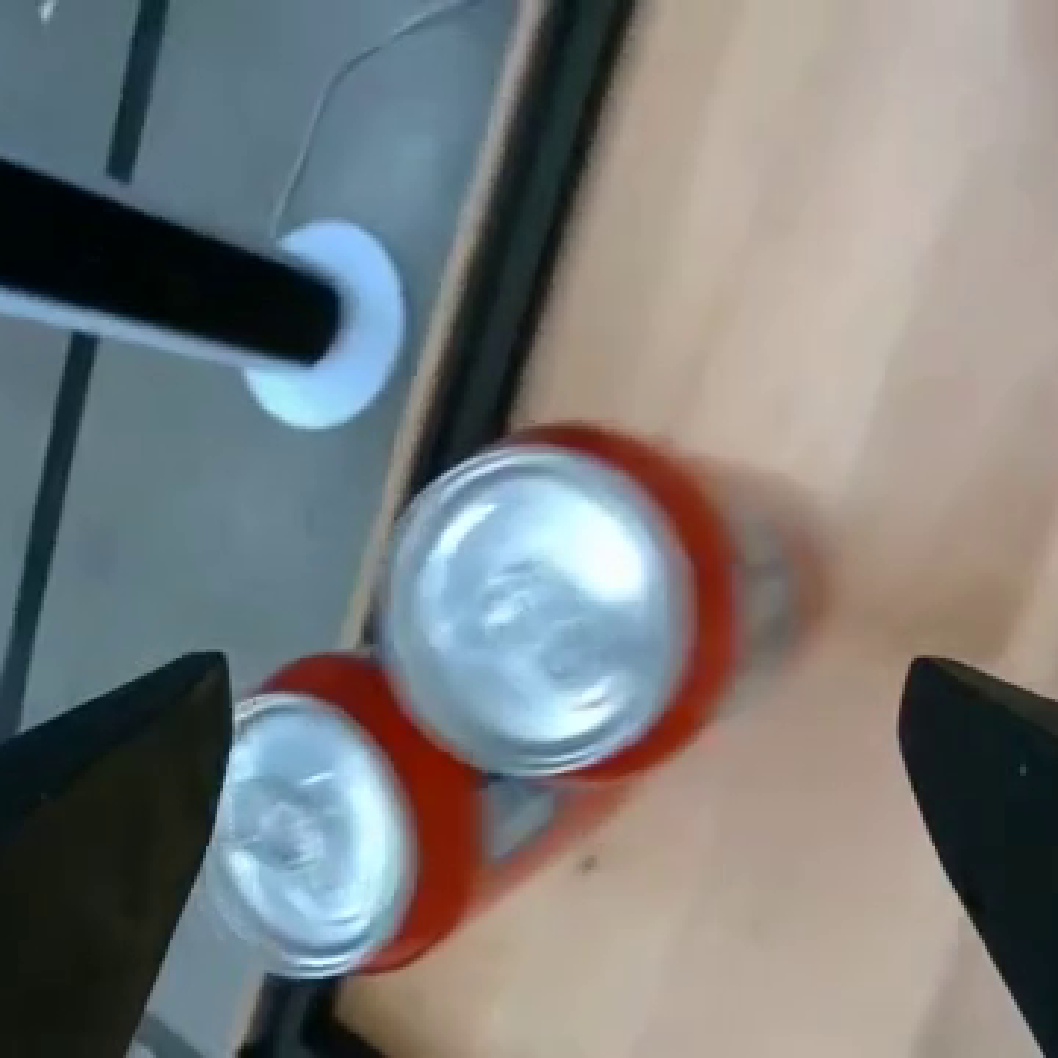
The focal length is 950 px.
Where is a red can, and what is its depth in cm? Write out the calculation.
Position in the image: (601, 586)
Edge pixels: (396, 538), (737, 675)
Size in pixels = √((737 − 396)² + (675 − 538)²) = 367 px
Actual size ≈ 6.2 cm
Distance = focal length × actual size / size in pixels = 950 × 6.2 / 367 = 16.0 cm
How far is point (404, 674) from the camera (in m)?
0.170
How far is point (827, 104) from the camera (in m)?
0.247
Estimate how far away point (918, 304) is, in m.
0.238
